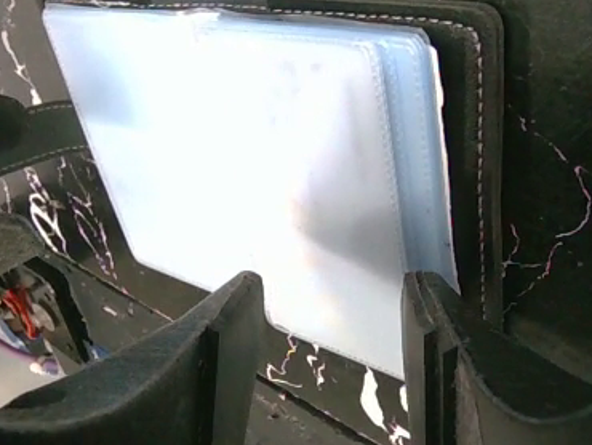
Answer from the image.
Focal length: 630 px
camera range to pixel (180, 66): 6.5 inches
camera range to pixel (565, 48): 4.2 inches
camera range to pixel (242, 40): 5.7 inches
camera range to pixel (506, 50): 4.5 inches
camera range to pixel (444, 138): 4.9 inches
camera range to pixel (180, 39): 6.3 inches
